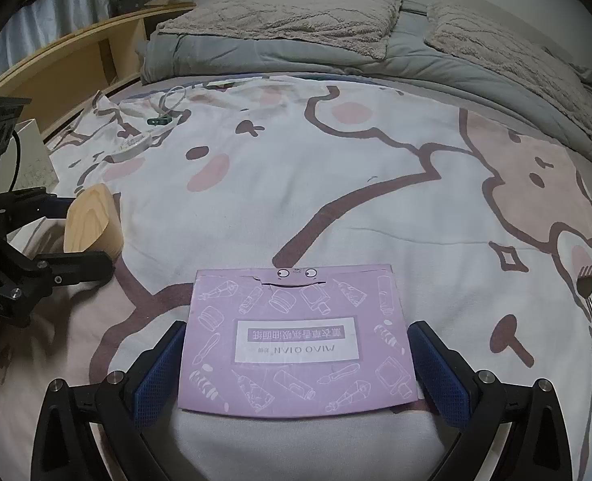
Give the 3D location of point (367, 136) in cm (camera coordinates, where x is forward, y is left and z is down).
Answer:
(20.7, -6.4, -9.5)

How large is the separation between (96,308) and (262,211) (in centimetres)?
11.6

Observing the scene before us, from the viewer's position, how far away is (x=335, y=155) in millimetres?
188

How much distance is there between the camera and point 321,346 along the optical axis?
3.60 inches

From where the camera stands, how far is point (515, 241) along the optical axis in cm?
12.4

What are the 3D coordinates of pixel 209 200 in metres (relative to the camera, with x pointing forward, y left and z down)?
(0.158, 0.058, -0.027)

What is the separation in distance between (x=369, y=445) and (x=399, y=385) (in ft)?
0.087

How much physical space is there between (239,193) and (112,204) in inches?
3.93

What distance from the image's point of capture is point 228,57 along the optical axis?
0.514 meters

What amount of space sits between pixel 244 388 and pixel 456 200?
0.175 m

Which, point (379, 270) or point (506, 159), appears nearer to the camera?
point (379, 270)

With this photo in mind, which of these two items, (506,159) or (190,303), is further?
(506,159)

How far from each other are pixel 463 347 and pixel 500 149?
10.22 inches

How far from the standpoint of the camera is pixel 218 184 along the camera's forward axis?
170mm

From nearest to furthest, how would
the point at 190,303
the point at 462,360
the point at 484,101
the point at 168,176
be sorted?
the point at 462,360 → the point at 190,303 → the point at 168,176 → the point at 484,101

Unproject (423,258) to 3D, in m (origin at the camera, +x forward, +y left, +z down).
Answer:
(0.120, -0.068, 0.009)

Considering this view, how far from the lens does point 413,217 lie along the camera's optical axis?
0.462 feet

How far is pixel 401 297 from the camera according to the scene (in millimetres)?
106

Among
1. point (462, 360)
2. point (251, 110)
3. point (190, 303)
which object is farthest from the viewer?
point (251, 110)

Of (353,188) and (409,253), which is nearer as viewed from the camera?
(409,253)

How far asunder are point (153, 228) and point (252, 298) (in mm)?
89

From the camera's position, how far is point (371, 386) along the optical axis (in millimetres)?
79

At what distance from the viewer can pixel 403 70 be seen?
1.495 ft
